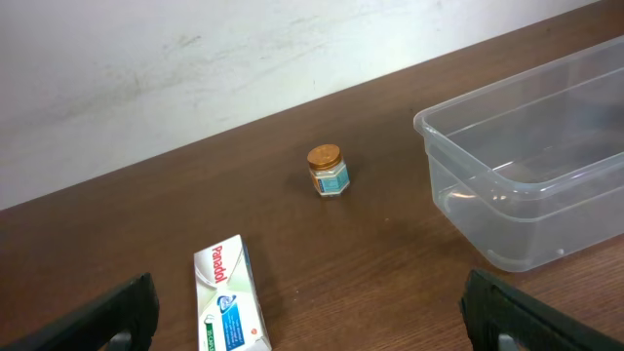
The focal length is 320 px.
Which way is the small white carton near (230, 322) from the hand, and how far along each of the hand's axes? Use m. -> 0.064 m left, 0.140 m down and 0.101 m forward, gripper frame.
The container near (525, 136) on the left side of the tool? Write 1 for yes and 0 for no. -> 0
How far away along the pointing direction is the small gold-lidded jar near (328, 166) from the gripper fingertips? Use m. -> About 0.258 m, forward only.
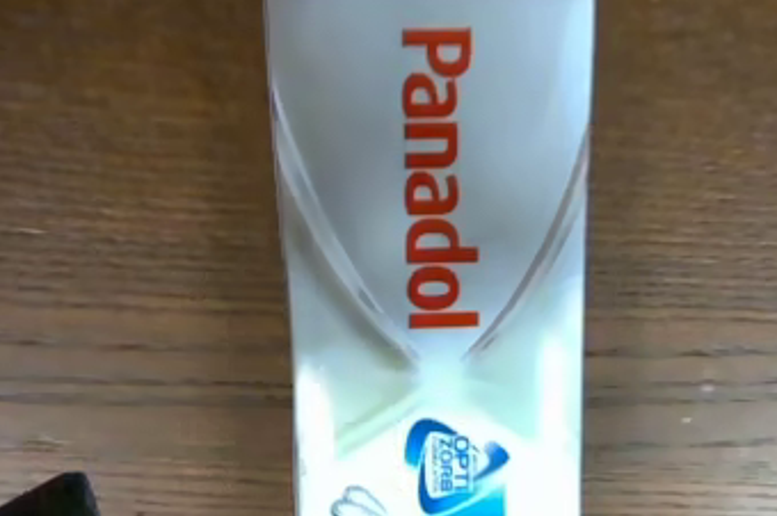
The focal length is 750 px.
Which way is the white Panadol box near (428, 74) from the hand, and how far along each of the hand's axes? Use m. -> 0.006 m left, 0.045 m up and 0.046 m forward, gripper frame.
